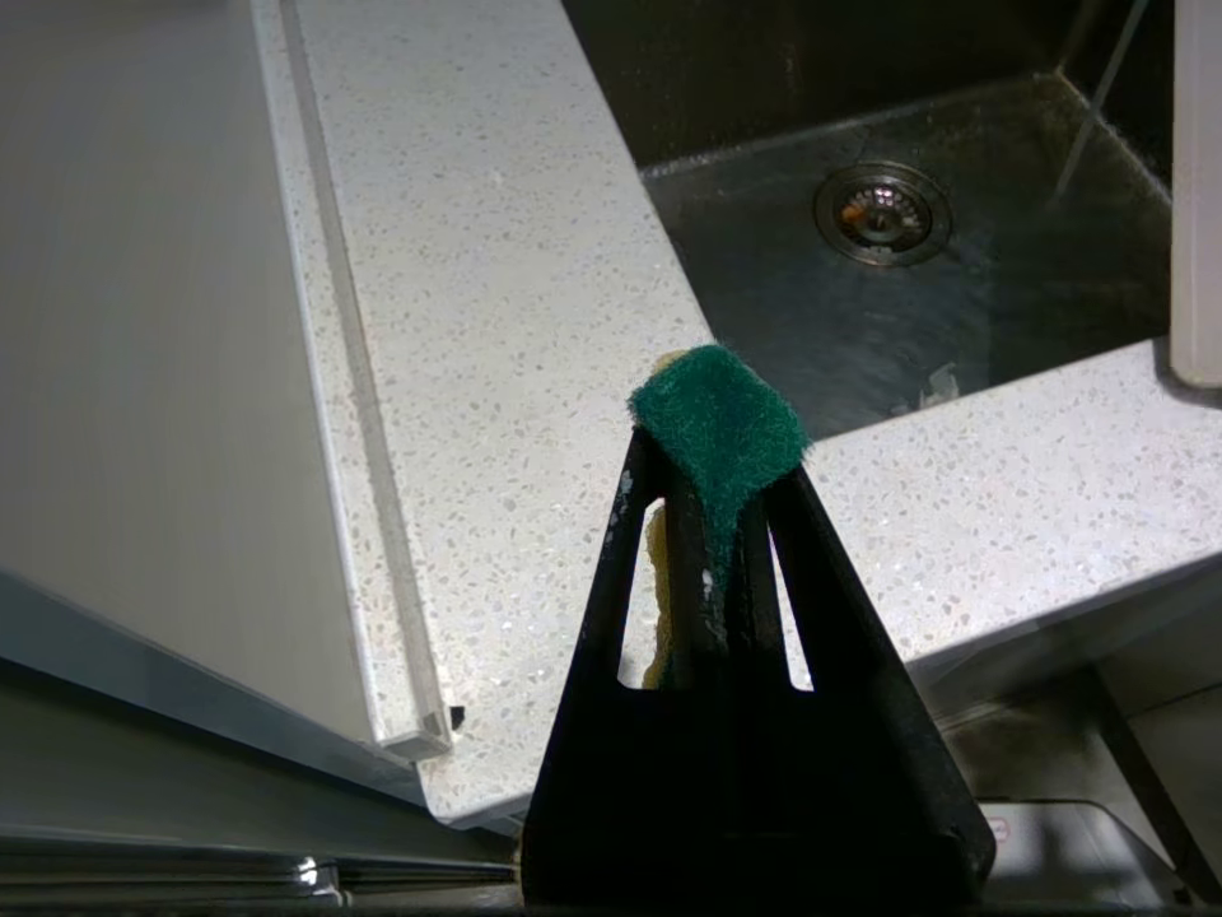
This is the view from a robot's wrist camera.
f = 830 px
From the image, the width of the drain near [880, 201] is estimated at 118 mm.
